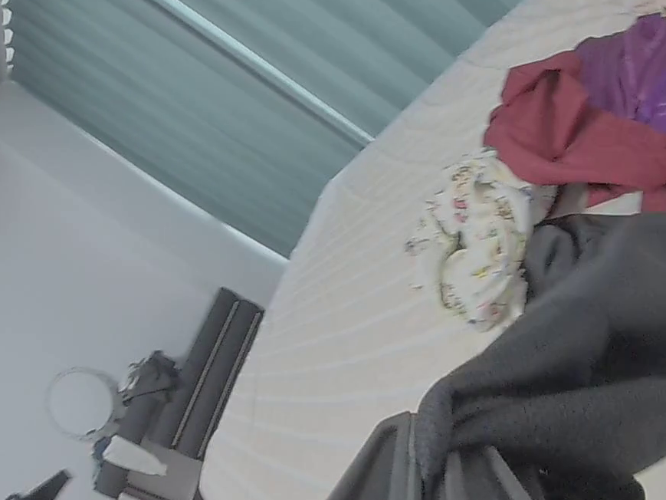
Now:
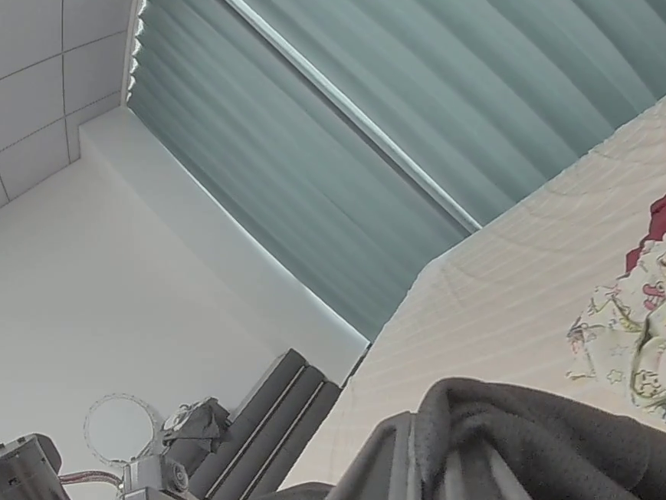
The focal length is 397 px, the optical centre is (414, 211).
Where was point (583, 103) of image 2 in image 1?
[456, 7]
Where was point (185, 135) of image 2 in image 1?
[74, 96]
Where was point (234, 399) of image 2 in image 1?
[178, 346]
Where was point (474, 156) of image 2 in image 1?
[356, 71]
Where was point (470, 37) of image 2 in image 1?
out of view
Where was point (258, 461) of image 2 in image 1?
[213, 399]
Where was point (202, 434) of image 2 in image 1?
[155, 387]
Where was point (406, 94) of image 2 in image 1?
[279, 18]
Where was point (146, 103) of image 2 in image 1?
[27, 70]
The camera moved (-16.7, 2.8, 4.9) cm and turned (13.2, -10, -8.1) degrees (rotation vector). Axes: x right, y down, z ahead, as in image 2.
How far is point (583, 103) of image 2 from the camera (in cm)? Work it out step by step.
In image 1: (456, 7)
Lens distortion: too large to triangulate
Depth by eye ≈ 152.1 cm
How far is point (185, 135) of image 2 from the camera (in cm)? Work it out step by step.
In image 1: (74, 96)
Lens distortion: too large to triangulate
Depth by eye ≈ 271.1 cm
